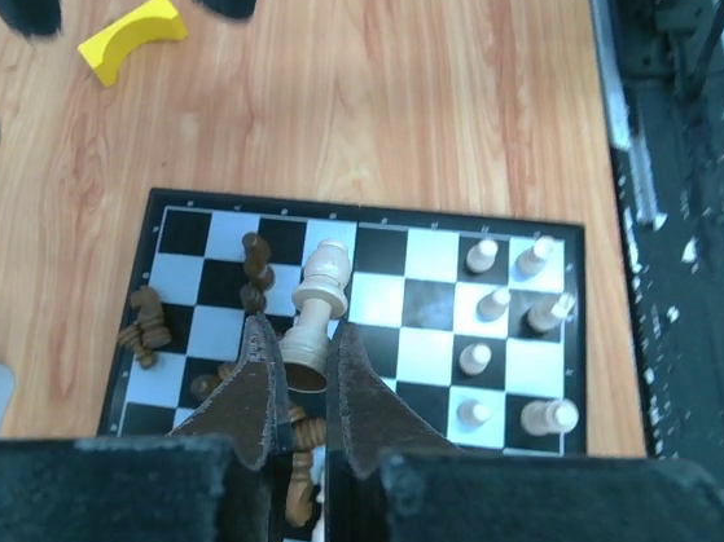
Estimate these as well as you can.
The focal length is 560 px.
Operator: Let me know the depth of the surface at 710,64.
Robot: I'd estimate 405 millimetres.
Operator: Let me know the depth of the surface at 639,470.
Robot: I'd estimate 36 millimetres.
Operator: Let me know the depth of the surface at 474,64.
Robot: I'd estimate 414 millimetres.
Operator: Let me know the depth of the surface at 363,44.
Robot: I'd estimate 418 millimetres.
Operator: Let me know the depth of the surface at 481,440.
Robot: I'd estimate 325 millimetres.
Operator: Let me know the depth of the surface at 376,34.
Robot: I'd estimate 421 millimetres.
